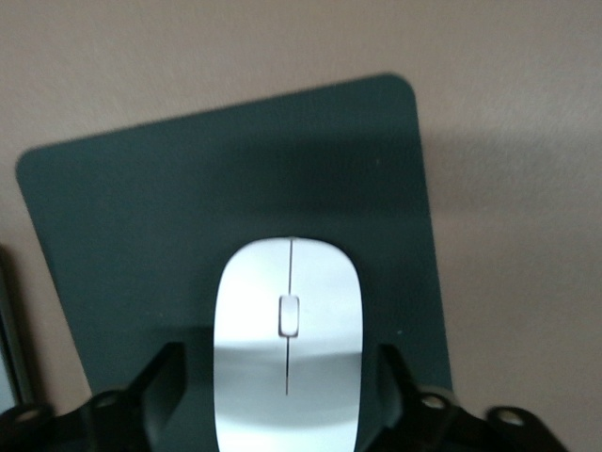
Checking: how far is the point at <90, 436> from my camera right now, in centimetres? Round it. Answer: 9
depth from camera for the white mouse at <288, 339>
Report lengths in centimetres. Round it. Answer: 13
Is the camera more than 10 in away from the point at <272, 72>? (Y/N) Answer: N
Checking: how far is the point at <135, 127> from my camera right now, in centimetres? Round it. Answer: 14
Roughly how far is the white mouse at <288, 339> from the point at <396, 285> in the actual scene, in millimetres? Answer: 52
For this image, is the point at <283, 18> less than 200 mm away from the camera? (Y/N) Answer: Y
